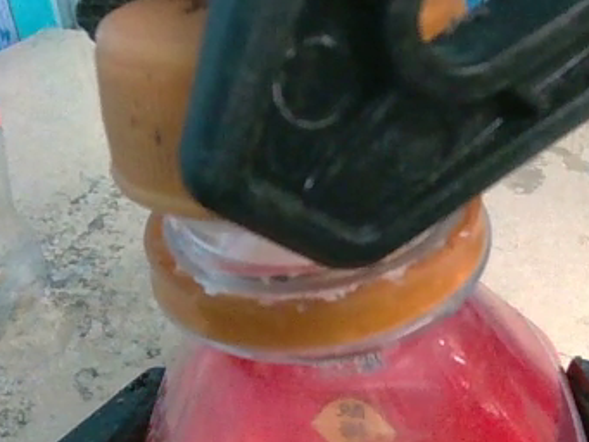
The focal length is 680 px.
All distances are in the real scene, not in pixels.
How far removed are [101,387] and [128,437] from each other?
0.859 ft

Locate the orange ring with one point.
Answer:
(311,308)

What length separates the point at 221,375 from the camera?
79mm

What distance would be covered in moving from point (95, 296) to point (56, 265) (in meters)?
0.042

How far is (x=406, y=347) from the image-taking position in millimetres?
74

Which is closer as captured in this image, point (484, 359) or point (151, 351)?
point (484, 359)

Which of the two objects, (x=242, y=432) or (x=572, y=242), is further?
(x=572, y=242)

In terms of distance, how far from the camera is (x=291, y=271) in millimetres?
69

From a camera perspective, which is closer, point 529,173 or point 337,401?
point 337,401

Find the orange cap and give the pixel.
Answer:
(145, 97)

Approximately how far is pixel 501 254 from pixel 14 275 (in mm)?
268

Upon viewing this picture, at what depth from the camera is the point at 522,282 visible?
0.361 m

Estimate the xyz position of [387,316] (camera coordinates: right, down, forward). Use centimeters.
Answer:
(1.0, 1.0, 7.0)

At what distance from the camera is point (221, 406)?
78 millimetres

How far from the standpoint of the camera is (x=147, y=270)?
39.7 centimetres

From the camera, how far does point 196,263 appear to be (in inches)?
2.84

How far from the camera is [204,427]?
0.258 feet

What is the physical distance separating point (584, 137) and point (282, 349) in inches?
18.79

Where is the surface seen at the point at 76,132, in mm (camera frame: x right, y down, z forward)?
(-171, -71, 550)
